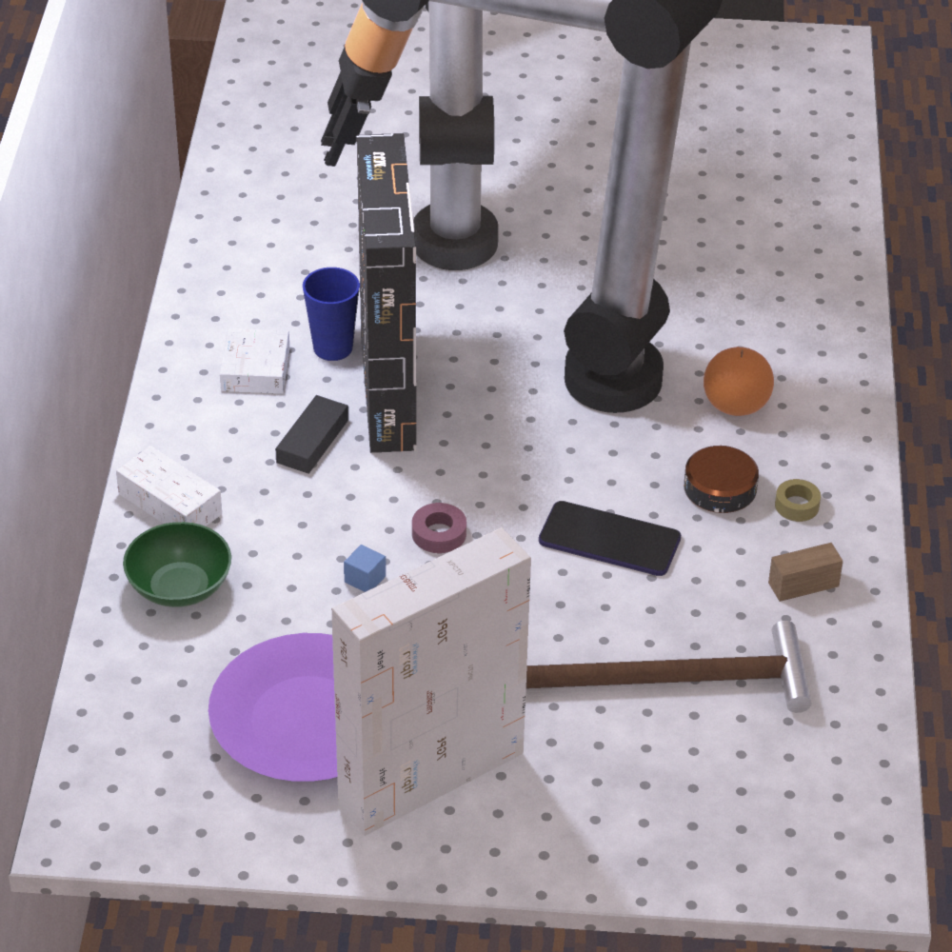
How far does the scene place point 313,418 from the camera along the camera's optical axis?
309.7 centimetres

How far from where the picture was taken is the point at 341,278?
10.451ft

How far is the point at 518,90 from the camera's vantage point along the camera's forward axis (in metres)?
3.62

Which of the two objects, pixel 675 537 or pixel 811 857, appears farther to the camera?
pixel 675 537

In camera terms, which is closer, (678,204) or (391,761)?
(391,761)

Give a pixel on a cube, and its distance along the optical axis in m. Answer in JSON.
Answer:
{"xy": [365, 568], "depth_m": 2.908}

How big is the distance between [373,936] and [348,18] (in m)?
1.29

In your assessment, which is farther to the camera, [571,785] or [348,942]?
[348,942]

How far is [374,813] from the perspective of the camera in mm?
2667

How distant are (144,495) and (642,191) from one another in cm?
66.1

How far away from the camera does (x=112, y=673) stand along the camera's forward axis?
283.7 centimetres

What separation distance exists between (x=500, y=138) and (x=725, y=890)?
1271mm

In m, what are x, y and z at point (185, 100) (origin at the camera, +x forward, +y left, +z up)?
(4.444, 0.492, 0.635)

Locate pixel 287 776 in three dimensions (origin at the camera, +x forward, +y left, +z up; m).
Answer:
(2.709, 0.194, -0.310)

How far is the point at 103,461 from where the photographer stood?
353.3 centimetres

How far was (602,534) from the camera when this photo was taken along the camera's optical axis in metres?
2.99

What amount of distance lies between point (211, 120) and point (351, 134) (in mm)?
477

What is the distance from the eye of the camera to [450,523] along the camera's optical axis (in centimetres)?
299.8

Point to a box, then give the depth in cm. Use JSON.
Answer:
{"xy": [387, 291], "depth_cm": 292.2}
